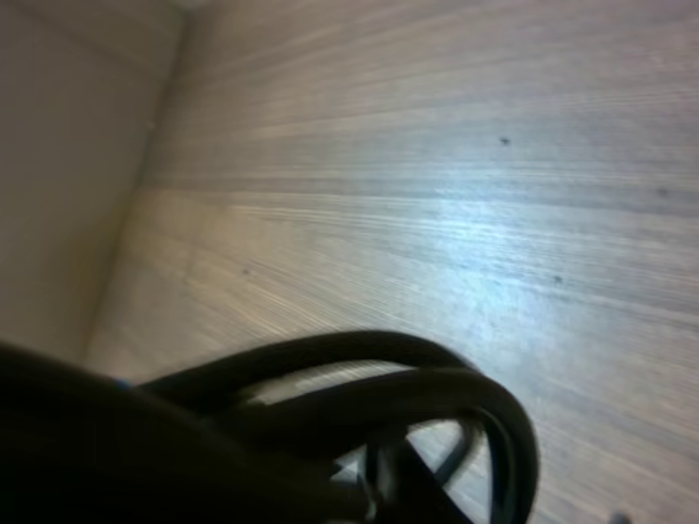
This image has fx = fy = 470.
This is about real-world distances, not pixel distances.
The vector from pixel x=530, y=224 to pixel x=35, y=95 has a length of 65.3 cm.
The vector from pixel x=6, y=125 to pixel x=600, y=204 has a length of 68.9 cm.
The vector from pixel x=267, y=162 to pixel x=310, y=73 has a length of 9.4 cm.
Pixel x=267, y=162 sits 46.8 cm from the camera.
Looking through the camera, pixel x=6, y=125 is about 59.4 cm away.
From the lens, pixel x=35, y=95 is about 60.9 cm away.
